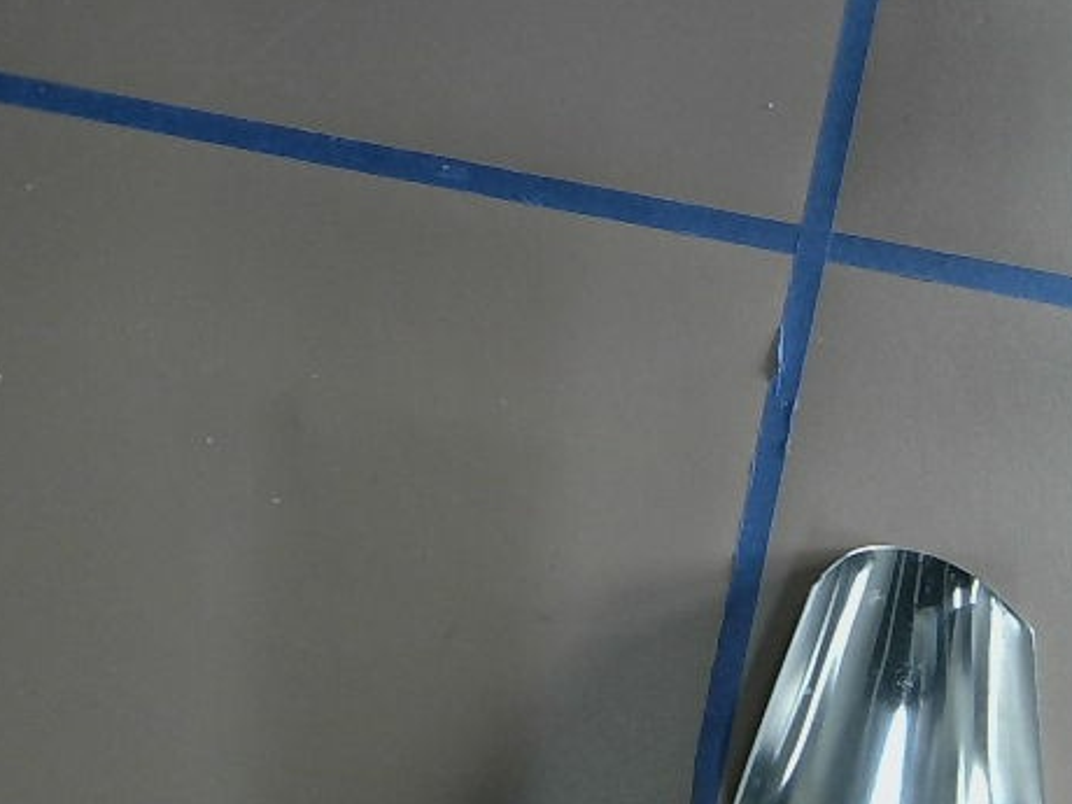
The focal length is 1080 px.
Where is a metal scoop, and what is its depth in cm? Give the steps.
Position in the image: (891, 795)
Opposite edges: (758, 732), (1038, 732)
Size in the image = 1038 - 758 = 280 px
True size: about 8.8 cm
Distance = focal length * true size / size in the image = 1080 * 8.8 / 280 = 33.9 cm
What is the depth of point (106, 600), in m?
0.364
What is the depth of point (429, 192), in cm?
35.8
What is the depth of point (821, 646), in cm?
34.5
